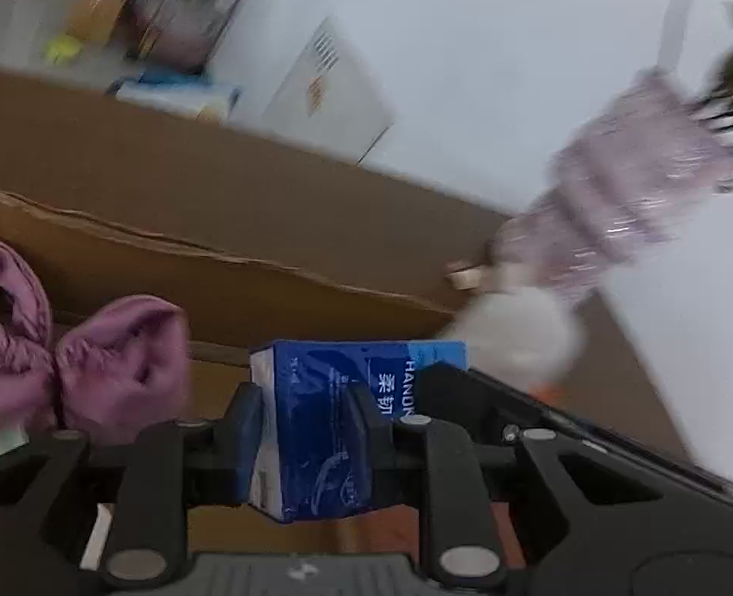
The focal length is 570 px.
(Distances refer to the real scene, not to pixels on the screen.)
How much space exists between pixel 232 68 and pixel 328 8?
0.505 meters

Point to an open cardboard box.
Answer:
(172,235)

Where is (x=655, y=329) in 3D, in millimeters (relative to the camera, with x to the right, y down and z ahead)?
(361, 44, 646)

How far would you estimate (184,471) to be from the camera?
84 millimetres

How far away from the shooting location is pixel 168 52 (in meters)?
1.741

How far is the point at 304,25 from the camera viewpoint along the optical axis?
53.39 inches

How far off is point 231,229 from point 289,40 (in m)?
1.255

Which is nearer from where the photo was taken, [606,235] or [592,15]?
[606,235]

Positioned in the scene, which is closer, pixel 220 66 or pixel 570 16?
pixel 570 16

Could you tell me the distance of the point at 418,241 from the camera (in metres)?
0.479

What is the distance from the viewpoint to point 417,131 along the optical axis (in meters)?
1.012

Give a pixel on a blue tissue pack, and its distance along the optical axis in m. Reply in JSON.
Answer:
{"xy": [324, 426], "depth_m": 0.140}

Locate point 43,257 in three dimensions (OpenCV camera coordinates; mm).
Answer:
(-127, -15, 200)

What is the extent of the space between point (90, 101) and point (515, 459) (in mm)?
347

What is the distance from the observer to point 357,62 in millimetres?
1168

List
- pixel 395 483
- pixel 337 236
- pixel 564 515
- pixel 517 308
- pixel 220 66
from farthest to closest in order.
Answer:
pixel 220 66 → pixel 337 236 → pixel 517 308 → pixel 395 483 → pixel 564 515

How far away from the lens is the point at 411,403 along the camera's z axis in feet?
0.540

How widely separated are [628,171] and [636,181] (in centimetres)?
1.1

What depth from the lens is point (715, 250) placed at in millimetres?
591
